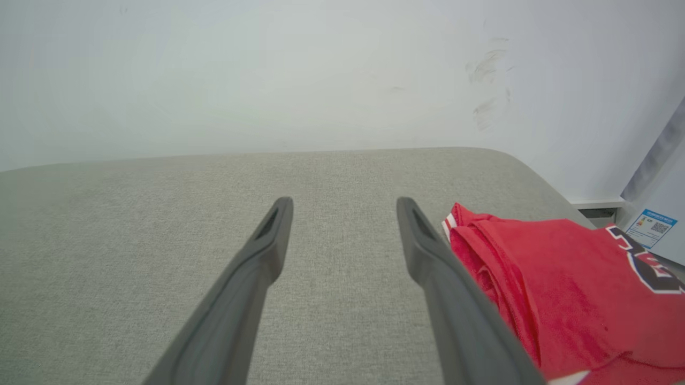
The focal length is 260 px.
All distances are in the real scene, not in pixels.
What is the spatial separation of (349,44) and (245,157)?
30.9 cm

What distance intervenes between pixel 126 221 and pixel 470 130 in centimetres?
68.0

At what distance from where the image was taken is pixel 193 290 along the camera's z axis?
24.3 cm

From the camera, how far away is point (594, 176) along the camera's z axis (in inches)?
27.39

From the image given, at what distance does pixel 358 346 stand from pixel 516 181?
330 mm

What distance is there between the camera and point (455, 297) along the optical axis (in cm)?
6.9

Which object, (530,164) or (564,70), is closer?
(564,70)

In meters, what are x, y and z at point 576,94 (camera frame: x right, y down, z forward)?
(0.529, -0.216, 0.573)

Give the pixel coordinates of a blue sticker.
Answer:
(651, 226)

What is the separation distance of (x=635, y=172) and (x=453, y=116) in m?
0.585

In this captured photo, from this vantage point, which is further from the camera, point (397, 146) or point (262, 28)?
point (397, 146)

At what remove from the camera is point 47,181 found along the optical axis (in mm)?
444

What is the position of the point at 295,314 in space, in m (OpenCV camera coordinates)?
(-0.040, 0.107, 0.225)

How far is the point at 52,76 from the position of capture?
56.6cm

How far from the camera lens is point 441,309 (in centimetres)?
6.9

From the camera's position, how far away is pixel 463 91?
57.7 cm

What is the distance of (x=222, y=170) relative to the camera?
1.413 feet
